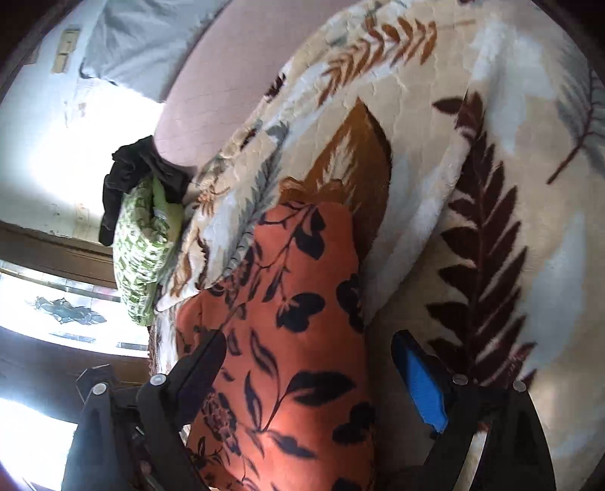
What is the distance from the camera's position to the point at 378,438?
10.7 cm

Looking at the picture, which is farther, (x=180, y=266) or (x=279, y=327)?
(x=180, y=266)

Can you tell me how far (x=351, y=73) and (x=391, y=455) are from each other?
1.069 feet

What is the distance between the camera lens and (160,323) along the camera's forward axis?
2.076 feet

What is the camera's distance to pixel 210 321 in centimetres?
20.4

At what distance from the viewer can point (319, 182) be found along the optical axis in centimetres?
19.2

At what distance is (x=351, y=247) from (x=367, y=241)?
0.03 metres

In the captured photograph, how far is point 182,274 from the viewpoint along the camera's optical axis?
0.44m

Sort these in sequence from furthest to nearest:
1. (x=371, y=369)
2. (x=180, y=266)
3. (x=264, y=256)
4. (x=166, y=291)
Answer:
(x=166, y=291) > (x=180, y=266) > (x=264, y=256) > (x=371, y=369)

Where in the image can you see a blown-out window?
(56, 302)

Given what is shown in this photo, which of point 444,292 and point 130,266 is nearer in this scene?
point 444,292

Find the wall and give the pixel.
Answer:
(45, 151)

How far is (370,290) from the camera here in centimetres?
13.7

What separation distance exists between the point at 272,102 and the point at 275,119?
50 mm

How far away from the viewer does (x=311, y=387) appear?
0.307ft

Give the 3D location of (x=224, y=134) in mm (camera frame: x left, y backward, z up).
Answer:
(152, -362, 245)

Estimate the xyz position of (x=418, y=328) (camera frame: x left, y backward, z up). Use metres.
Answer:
(-0.061, -0.112, -0.034)

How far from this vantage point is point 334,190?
0.18 metres

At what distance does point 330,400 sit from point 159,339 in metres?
0.76
